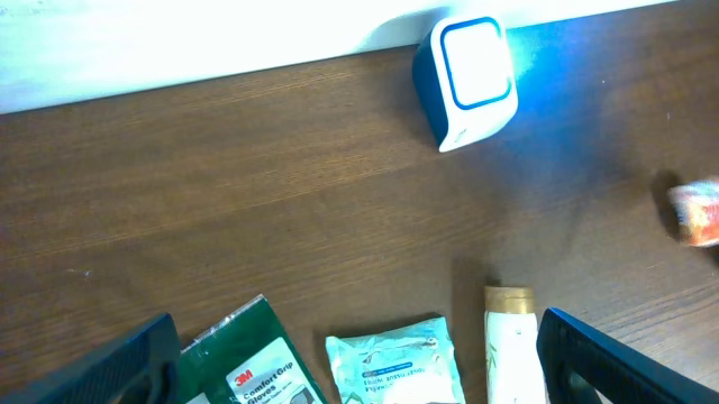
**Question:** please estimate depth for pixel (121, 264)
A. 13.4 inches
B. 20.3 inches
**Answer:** A.

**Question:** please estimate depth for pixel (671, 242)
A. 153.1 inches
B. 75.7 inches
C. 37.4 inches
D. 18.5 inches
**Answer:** D.

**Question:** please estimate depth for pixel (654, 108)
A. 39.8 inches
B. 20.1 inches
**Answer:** B.

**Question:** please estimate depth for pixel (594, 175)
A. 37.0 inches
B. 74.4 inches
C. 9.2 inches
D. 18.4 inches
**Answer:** D.

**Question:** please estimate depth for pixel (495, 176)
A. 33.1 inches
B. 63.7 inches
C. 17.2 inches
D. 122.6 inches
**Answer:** C.

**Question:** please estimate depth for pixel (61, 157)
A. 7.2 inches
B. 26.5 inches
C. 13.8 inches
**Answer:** C.

